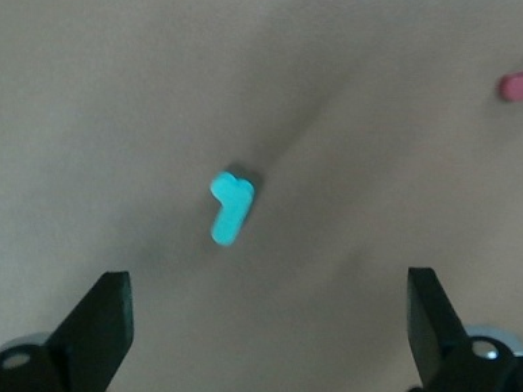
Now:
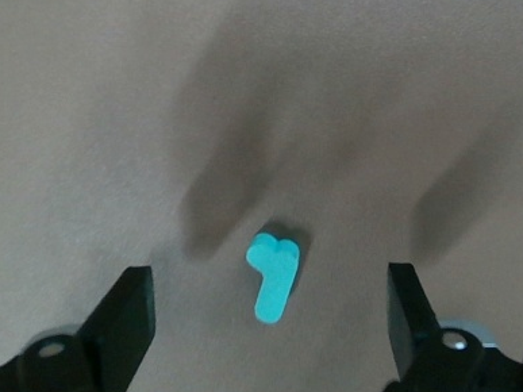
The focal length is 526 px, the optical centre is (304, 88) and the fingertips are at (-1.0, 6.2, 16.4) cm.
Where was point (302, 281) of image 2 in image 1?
[254, 213]
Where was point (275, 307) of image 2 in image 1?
[229, 231]
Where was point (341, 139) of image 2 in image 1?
[298, 106]
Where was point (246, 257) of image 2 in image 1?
[210, 189]
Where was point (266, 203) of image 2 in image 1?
[231, 149]
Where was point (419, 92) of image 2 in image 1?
[363, 74]
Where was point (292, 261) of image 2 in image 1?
[247, 197]
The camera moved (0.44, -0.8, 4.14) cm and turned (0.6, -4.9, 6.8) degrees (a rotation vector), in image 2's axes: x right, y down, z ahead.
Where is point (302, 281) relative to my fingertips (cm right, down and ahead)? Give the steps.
Same point in image 1: (254, 213)
Lens distortion: small
Without the rotation = (254, 213) rotated by (-0.6, 4.9, -6.8) degrees = (314, 221)
Shift in y = 221 - 281 = -60 px
Pixels from centre = 221 - 88 = 133 px
Depth = (focal length * move down - pixels from centre * move ahead) / shift = (526 * (-0.8) - 133 * 4.14) / (-60) = (-420.8 - 550.62) / (-60) = -971.42 / (-60) = 16.2 cm
Right of the camera = (x - centre x) * depth / focal length = (302 - 304) * 16.2 / 526 = -0.1 cm
Down from the camera = (y - centre y) * depth / focal length = (281 - 88) * 16.2 / 526 = 5.9 cm
Offset = (right, down, depth) - fingertips = (-0.1, 5.9, 16.2) - (-1.0, 6.2, 16.4) = (0.9, -0.3, -0.2) cm
Would the fingertips close on that exact spot? yes
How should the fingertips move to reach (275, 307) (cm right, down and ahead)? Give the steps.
Same point in image 1: (229, 231)
Lens distortion: small
Without the rotation = (229, 231) rotated by (-0.6, 4.9, -6.8) degrees = (292, 241)
Shift in y = 241 - 307 = -66 px
Pixels from centre = 241 - 88 = 153 px
Depth = (focal length * move down - pixels from centre * move ahead) / shift = (526 * (-0.8) - 153 * 4.14) / (-66) = (-420.8 - 633.42) / (-66) = -1054.22 / (-66) = 16.0 cm
Right of the camera = (x - centre x) * depth / focal length = (275 - 304) * 16.0 / 526 = -0.9 cm
Down from the camera = (y - centre y) * depth / focal length = (307 - 88) * 16.0 / 526 = 6.7 cm
Offset = (right, down, depth) - fingertips = (-0.9, 6.7, 16.0) - (-1.0, 6.2, 16.4) = (0.1, 0.5, -0.4) cm
Would the fingertips close on that exact spot? yes
